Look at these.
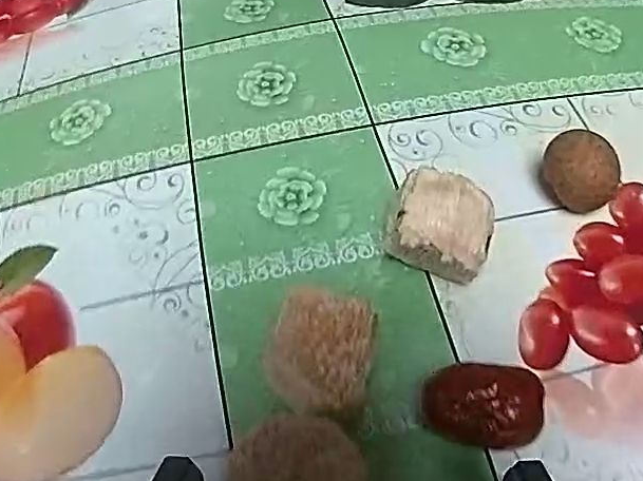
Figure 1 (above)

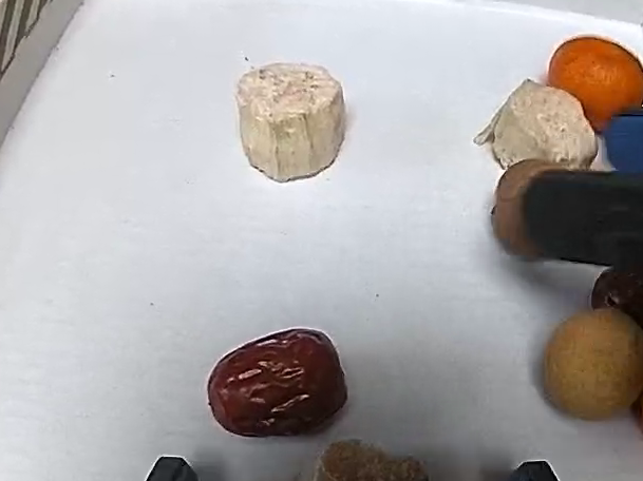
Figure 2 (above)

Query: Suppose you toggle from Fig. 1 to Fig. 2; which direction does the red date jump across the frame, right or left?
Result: Left
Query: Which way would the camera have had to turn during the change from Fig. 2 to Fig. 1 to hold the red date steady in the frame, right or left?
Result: Right
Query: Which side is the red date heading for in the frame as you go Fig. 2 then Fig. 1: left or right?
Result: Right
